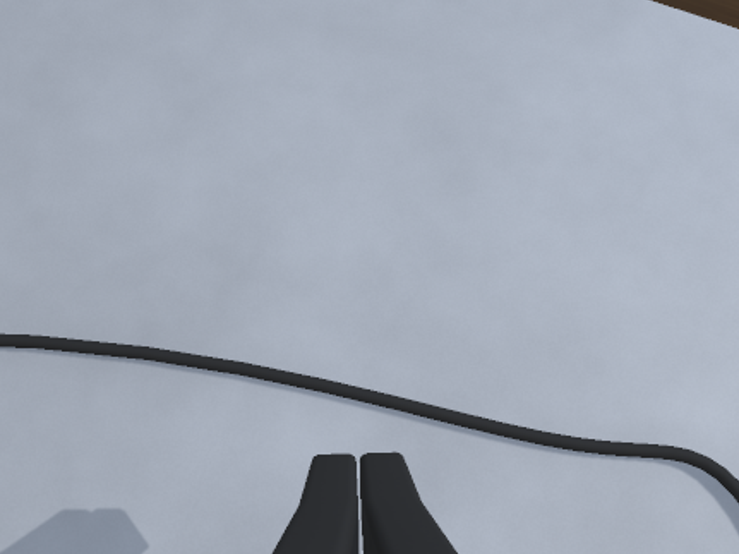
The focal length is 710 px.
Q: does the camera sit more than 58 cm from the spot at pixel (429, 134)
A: no
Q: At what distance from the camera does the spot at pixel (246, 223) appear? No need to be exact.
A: about 25 cm
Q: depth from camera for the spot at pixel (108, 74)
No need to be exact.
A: about 28 cm
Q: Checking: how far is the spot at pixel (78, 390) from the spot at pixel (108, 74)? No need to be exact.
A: about 12 cm
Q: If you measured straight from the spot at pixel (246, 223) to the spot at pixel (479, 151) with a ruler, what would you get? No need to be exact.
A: about 9 cm
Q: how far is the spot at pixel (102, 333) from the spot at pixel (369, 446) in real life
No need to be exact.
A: about 10 cm
